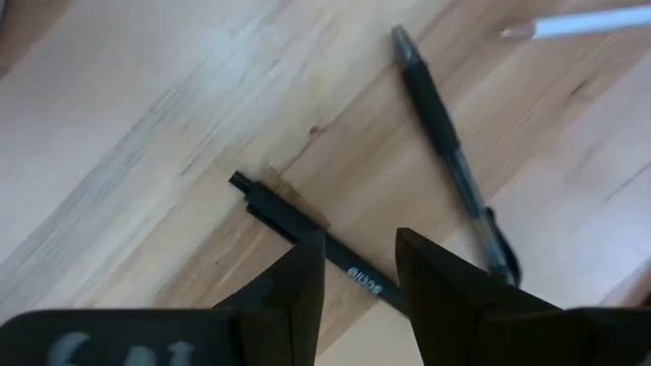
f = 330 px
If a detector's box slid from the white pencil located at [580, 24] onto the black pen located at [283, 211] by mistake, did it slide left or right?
Left
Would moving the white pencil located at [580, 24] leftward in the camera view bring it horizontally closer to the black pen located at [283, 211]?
Yes
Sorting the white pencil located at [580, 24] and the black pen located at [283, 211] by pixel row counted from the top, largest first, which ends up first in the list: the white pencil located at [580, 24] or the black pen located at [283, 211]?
The black pen
